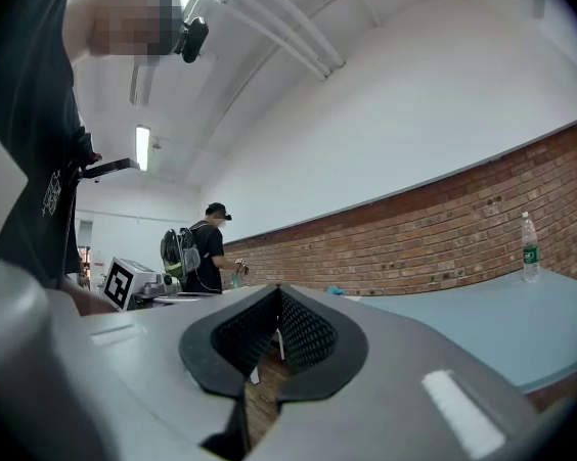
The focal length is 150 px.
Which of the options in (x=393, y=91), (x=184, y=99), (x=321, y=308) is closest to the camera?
(x=321, y=308)

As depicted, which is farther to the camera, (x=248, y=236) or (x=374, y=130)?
(x=248, y=236)

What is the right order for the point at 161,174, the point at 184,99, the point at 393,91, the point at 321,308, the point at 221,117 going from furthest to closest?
the point at 161,174 > the point at 221,117 > the point at 184,99 > the point at 393,91 > the point at 321,308

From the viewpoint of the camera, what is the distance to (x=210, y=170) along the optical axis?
3.056m

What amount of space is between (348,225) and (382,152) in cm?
54.9

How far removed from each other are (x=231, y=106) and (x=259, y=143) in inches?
25.81

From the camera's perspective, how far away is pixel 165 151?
2.242 metres

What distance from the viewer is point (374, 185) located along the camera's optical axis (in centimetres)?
87.0

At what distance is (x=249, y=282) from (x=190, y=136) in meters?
2.510

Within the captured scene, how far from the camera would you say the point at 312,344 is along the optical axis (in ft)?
0.242

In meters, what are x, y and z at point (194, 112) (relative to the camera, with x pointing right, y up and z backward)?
(-1.328, 1.663, -1.658)

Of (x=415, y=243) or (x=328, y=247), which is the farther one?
(x=328, y=247)

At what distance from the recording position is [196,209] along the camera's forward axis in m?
3.576

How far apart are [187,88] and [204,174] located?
7.839 ft

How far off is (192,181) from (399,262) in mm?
4205

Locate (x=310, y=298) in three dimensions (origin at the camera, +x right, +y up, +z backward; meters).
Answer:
(0.013, -0.042, -0.092)

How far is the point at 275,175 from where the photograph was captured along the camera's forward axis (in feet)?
5.076

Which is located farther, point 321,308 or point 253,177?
point 253,177

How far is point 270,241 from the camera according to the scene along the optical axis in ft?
5.733

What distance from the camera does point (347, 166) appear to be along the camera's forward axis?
0.999 meters

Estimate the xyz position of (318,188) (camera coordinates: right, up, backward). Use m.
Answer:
(0.235, 0.322, -1.171)

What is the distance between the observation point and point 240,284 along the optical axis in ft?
7.168

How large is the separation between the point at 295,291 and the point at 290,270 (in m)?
1.461
